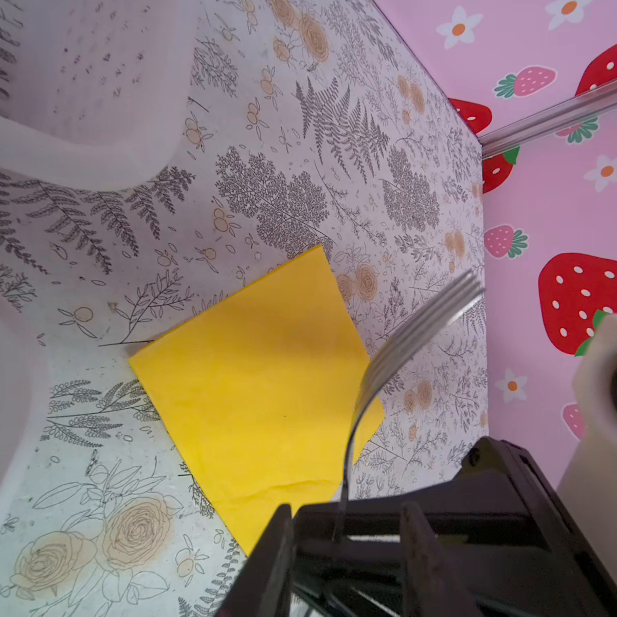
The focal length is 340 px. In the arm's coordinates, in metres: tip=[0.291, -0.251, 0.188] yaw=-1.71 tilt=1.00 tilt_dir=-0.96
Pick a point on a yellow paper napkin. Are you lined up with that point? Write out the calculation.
Yellow paper napkin: pixel (248, 378)
Spot straight below the gripper: (125, 445)
Error right in the image ≈ 0.081 m
Error up in the image ≈ 0.037 m
Image right, in the arm's axes = (cos(yaw), sin(yaw)) = (cos(-1.71), sin(-1.71)) = (-0.139, -0.990)
Image up, in the arm's axes = (-sin(yaw), cos(yaw)) = (0.990, -0.139)
Move = error right · image right + error up · image up = 0.081 · (-0.139, -0.990) + 0.037 · (0.990, -0.139) = (0.025, -0.085) m
Target = tip + move = (0.291, -0.251) + (0.025, -0.085) = (0.316, -0.336) m
Distance to move = √(0.025² + (-0.085)²) = 0.089 m
Lined up (within 0.02 m)? 0.089 ≥ 0.02, so no
